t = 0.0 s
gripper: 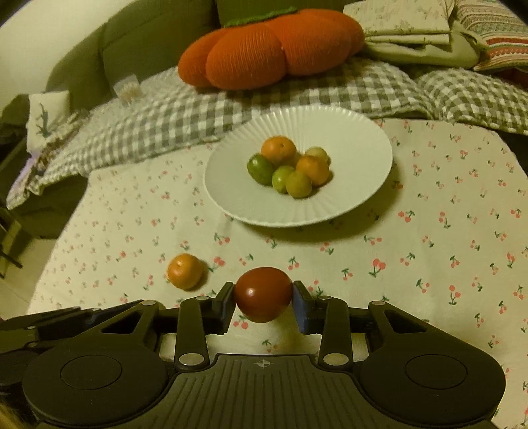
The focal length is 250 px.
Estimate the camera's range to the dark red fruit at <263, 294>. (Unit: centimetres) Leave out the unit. 12.5
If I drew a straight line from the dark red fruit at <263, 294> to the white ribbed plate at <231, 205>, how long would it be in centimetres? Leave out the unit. 13.3
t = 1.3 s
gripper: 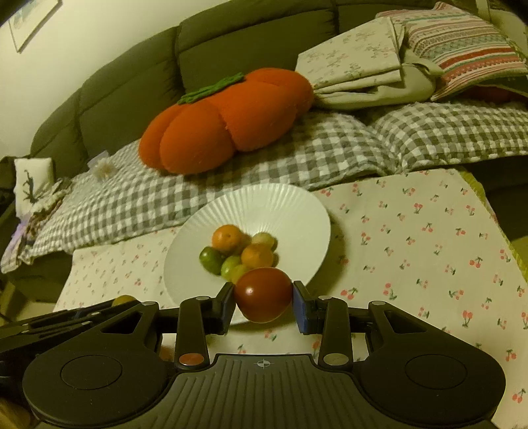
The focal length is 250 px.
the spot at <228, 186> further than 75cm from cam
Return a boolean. false
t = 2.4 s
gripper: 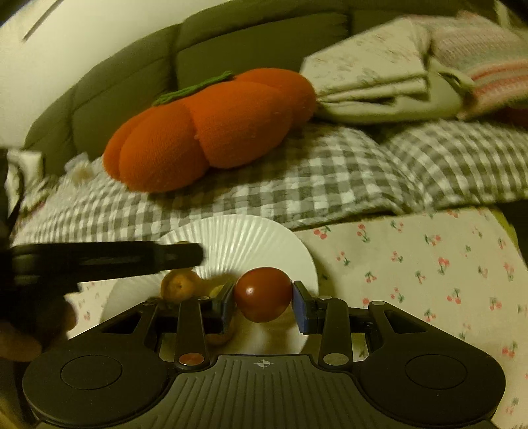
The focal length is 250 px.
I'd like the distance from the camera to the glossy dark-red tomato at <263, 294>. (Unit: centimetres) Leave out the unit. 12.5
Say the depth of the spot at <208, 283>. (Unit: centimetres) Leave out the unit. 22.7
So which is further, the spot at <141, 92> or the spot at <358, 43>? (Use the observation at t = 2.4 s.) spot at <141, 92>
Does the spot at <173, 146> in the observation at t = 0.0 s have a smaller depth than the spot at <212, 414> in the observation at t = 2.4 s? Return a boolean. false
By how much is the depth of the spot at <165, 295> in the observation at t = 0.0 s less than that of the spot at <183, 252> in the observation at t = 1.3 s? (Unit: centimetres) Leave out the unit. 8.5
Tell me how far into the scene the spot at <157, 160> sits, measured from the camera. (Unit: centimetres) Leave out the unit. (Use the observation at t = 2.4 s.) 26.7
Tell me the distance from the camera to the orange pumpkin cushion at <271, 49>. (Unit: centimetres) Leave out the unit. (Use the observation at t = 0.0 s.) 29.1
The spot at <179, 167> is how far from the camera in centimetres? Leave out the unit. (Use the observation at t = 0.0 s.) 38.0
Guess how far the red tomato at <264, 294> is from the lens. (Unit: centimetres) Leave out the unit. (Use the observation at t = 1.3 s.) 12.5
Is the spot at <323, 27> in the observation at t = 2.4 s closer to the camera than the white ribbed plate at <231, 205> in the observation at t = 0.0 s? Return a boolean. false
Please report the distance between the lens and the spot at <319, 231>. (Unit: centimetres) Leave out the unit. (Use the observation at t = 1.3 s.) 26.7
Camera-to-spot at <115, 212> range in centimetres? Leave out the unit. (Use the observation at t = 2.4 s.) 34.0
